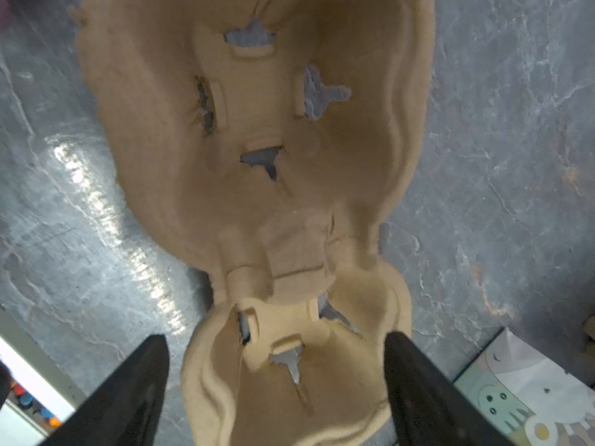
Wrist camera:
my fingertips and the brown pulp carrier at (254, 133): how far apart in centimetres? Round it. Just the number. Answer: 8
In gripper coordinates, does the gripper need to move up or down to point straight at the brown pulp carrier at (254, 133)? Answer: up
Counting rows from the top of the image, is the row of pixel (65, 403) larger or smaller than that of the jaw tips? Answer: larger
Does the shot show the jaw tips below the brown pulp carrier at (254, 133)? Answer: yes
